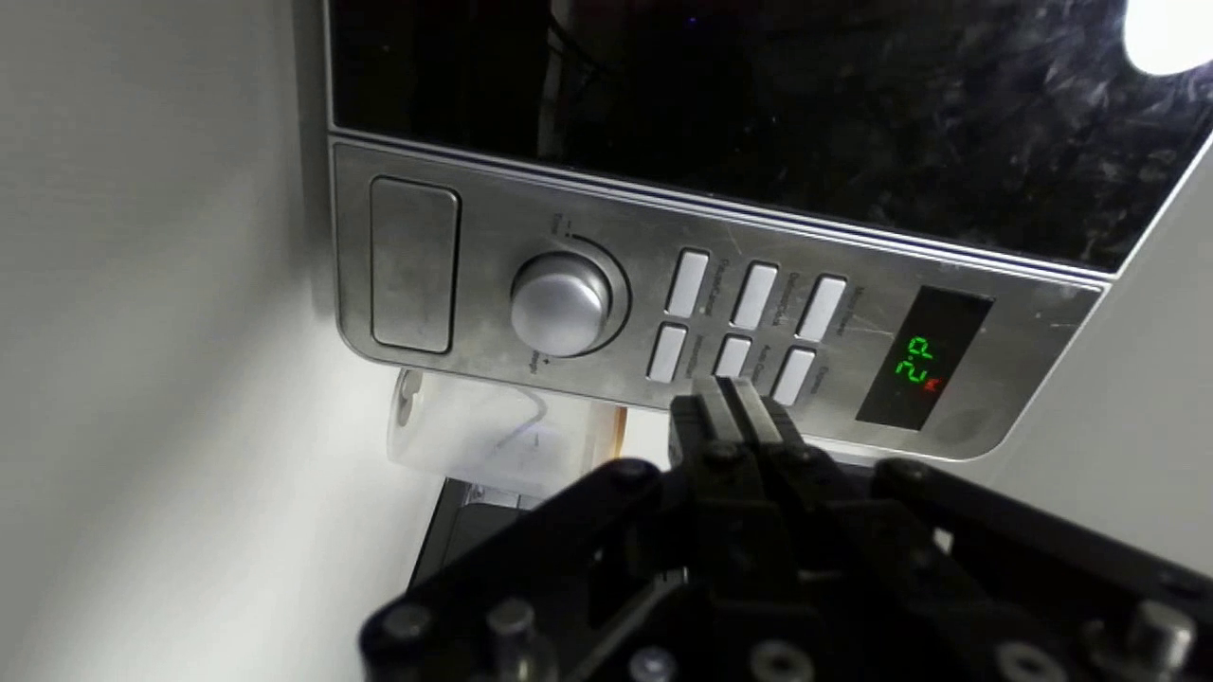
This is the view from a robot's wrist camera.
Input: More than 5.3 centimeters wide: is that true of the round knob? Write 1 for yes and 0 for no.
Output: 0
Input: What's the length of the vector from the round knob at [559, 305] to the lit display at [924, 360] (cm)?
Output: 12.2 centimeters
Input: The lit display — depth (cm)?
Output: 23.0 centimeters
